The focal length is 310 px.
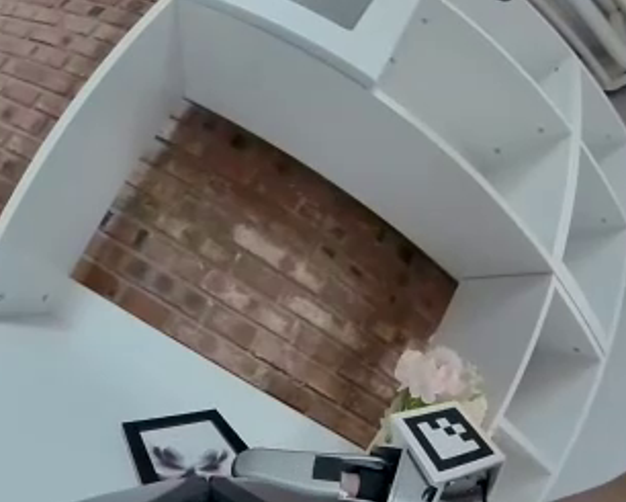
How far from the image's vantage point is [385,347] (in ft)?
2.248

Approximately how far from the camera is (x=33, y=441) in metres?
0.159

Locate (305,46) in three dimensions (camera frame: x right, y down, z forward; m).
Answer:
(0.005, -0.249, 0.373)

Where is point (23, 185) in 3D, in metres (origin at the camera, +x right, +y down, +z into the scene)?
(-0.294, -0.090, 0.241)

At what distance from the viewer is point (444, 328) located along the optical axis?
63.3 centimetres

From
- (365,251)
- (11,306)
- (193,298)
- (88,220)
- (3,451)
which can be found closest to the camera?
(3,451)

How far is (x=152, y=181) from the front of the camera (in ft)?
1.853

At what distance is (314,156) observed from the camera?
569mm

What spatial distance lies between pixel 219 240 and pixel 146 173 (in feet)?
0.669

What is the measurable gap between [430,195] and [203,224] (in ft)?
1.304

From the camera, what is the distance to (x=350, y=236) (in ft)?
2.269

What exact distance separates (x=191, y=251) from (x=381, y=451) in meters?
0.491

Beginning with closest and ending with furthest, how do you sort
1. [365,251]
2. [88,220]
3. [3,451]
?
[3,451] → [88,220] → [365,251]

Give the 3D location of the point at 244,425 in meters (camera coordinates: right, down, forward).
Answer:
(-0.105, 0.302, 0.479)

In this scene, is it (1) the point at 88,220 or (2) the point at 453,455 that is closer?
(2) the point at 453,455

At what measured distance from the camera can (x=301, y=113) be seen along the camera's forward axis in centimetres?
48.4

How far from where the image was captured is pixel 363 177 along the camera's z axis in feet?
1.829

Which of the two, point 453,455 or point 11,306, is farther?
point 11,306

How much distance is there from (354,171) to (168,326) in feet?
1.430

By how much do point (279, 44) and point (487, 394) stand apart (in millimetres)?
559

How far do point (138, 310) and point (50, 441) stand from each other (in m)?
0.357

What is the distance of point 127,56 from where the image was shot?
318mm

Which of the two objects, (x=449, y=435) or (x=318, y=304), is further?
(x=318, y=304)
